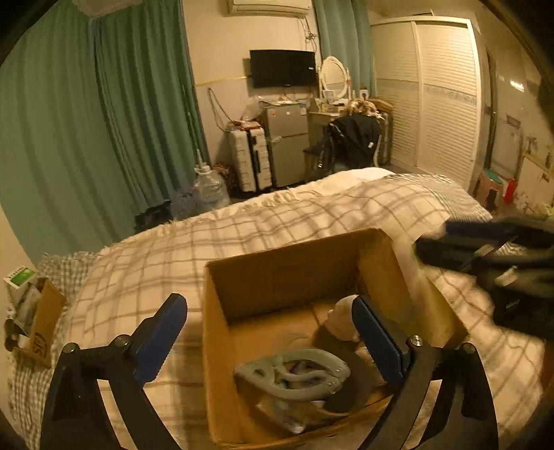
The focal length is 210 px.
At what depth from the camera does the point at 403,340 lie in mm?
69

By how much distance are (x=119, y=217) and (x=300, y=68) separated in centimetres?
230.8

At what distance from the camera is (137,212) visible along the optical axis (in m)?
1.958

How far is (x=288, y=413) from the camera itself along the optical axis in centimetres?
16.1

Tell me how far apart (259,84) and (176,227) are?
1892mm

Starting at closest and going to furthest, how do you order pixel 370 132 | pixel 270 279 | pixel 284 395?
pixel 284 395
pixel 270 279
pixel 370 132

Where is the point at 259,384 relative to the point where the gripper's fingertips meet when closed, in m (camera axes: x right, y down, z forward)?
(-0.009, 0.100, 0.030)

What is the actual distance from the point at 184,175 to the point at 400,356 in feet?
7.635

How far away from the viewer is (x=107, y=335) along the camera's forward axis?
0.208 meters

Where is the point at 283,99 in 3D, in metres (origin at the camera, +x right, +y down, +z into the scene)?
(0.151, -1.439, 1.891)

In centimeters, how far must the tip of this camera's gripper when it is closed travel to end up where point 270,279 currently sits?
12.0

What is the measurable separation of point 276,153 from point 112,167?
1.562 m

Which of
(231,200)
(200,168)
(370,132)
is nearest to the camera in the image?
(370,132)

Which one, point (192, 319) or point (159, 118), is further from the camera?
point (159, 118)

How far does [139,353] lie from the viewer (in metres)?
0.063

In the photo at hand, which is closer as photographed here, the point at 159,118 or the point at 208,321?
the point at 208,321

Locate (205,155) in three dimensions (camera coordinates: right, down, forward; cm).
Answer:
(-66.5, -85.1, 204.0)

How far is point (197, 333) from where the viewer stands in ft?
0.778

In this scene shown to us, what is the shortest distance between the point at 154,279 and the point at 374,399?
0.342 metres

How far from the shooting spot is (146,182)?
193.8 cm

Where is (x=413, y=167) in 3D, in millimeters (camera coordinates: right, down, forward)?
(1774, -856, 2088)

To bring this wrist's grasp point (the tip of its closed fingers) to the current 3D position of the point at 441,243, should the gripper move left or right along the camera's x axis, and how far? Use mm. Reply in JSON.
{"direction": "right", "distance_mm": 95}

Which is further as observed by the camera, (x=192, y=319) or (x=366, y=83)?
(x=366, y=83)

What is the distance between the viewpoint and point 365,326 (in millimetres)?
95

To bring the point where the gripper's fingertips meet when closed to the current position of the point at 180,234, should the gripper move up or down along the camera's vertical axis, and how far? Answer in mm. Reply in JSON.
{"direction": "up", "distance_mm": 40}

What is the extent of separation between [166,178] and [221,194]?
0.838 m

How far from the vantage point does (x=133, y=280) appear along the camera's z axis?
0.298 metres
